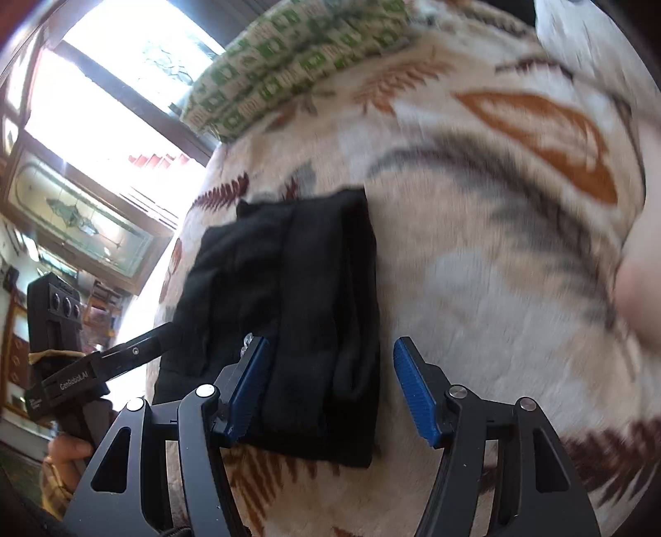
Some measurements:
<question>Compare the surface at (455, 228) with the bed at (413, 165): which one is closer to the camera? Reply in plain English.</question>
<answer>Of the bed at (413, 165) and the surface at (455, 228), the one nearer the lens is the surface at (455, 228).</answer>
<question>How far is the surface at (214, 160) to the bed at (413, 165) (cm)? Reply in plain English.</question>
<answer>Straight-line distance, the surface at (214, 160) to the bed at (413, 165): 46.4 centimeters.</answer>
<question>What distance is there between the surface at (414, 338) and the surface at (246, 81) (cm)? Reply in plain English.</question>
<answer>The estimated distance from the surface at (246, 81) to the surface at (414, 338) is 46.5 centimeters.</answer>
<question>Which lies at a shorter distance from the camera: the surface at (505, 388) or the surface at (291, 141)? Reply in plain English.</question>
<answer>Of the surface at (505, 388) and the surface at (291, 141), the lower depth value goes to the surface at (505, 388).</answer>
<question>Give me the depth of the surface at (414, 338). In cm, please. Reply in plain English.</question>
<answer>The range from the camera to the surface at (414, 338) is 13.5 centimeters.</answer>
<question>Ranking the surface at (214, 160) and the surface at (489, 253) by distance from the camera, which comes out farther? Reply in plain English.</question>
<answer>As for the surface at (214, 160) and the surface at (489, 253), the farther away is the surface at (214, 160).</answer>
